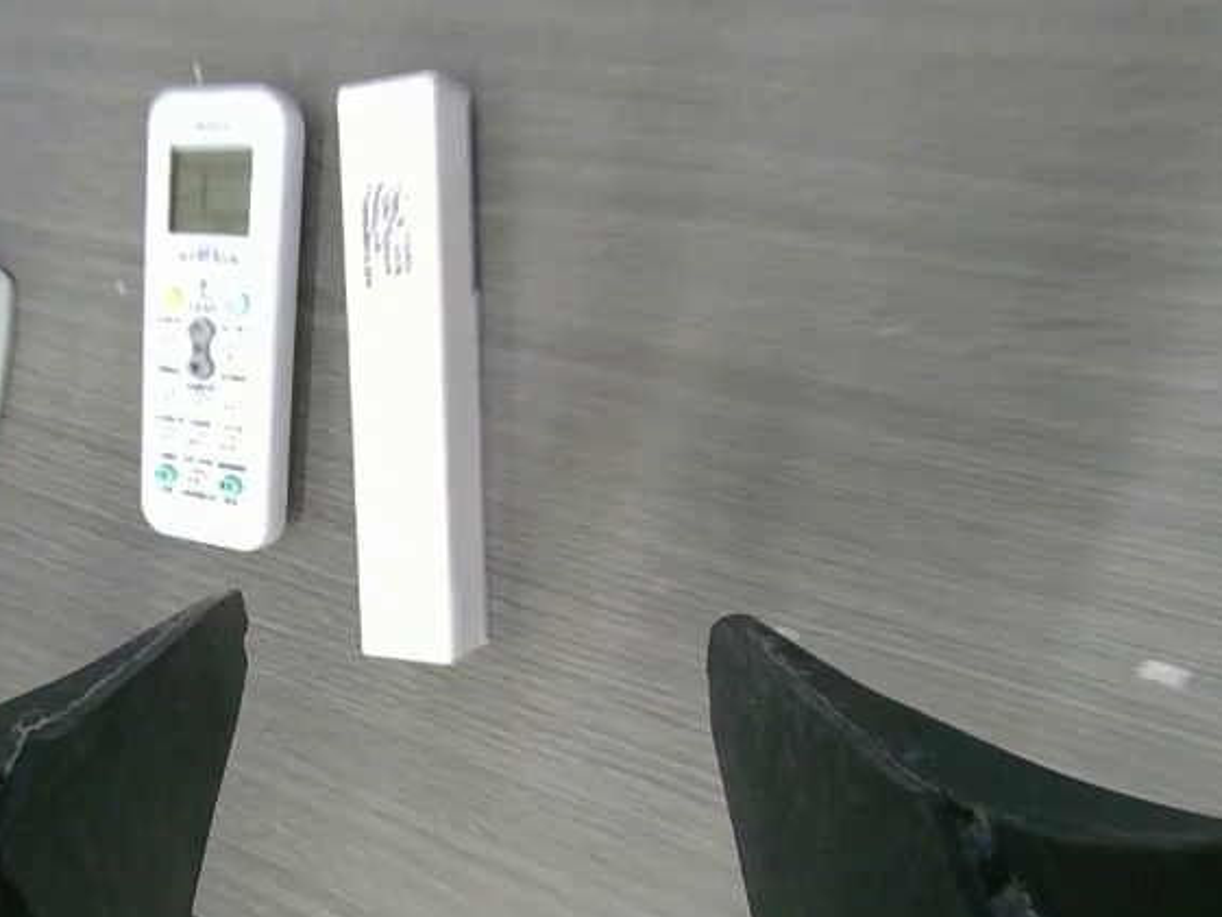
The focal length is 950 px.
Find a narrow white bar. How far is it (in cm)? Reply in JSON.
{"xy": [406, 114], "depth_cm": 23.5}
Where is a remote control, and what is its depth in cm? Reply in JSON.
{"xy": [225, 136], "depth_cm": 26.2}
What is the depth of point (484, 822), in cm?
28.5
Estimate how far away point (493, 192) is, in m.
0.254
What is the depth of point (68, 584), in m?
0.344
